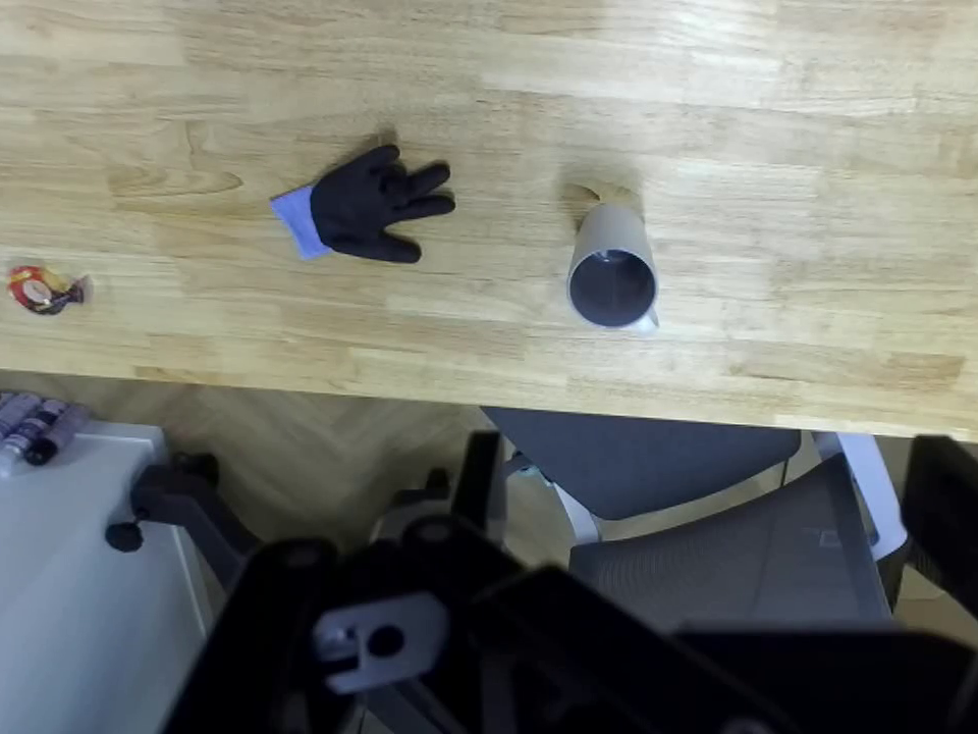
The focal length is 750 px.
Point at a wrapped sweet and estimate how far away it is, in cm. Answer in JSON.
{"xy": [44, 289], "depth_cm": 85.5}
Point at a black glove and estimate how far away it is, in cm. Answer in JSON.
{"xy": [373, 209], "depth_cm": 76.9}
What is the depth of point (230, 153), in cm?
76.2
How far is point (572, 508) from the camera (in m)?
1.339
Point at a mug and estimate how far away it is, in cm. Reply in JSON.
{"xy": [616, 271], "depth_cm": 78.6}
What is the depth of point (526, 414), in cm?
119.9
